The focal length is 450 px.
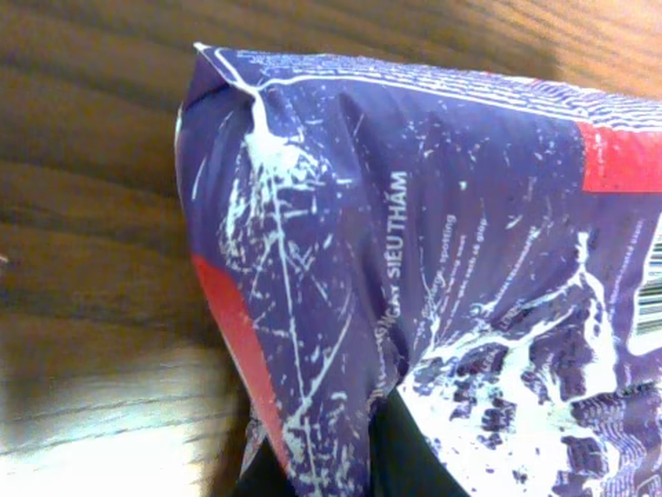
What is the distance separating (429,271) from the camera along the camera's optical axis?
0.078m

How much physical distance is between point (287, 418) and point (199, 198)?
3.5 cm

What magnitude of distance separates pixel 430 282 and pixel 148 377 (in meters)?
0.070

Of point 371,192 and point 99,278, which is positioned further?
point 99,278

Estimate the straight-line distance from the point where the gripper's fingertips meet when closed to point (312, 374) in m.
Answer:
0.036

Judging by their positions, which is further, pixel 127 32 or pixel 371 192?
pixel 127 32

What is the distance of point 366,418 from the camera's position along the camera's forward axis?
0.220 feet

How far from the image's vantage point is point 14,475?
9.3 cm

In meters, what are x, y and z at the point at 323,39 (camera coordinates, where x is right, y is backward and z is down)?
(-0.002, -0.119, -0.056)

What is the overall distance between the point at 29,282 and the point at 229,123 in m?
0.059

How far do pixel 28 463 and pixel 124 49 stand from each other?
0.297 ft

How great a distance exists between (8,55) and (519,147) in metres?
0.099

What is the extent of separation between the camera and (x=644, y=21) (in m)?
0.194

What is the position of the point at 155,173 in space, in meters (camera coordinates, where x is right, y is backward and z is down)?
(-0.040, -0.101, -0.017)

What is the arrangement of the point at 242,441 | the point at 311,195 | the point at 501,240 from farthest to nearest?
the point at 242,441 > the point at 501,240 > the point at 311,195

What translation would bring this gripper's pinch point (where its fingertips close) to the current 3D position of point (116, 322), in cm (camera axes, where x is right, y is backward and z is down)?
(-4.8, -0.5, -1.8)

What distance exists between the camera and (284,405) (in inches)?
2.51

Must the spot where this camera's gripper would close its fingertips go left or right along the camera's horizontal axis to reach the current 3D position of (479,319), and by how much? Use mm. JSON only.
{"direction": "right", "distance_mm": 31}

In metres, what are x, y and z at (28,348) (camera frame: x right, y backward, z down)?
(-0.063, -0.092, 0.021)

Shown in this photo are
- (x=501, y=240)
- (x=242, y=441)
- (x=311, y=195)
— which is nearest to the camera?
(x=311, y=195)

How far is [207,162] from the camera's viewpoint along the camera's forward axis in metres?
0.068

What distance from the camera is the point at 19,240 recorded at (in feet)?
0.294

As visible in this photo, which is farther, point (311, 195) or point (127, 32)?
point (127, 32)

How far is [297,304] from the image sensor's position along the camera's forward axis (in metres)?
0.063

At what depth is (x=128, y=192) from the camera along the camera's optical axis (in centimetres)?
9.9

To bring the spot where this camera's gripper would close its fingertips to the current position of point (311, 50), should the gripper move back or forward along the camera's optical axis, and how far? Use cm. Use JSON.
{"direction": "forward", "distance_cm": 2.2}

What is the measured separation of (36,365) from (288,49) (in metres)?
0.093
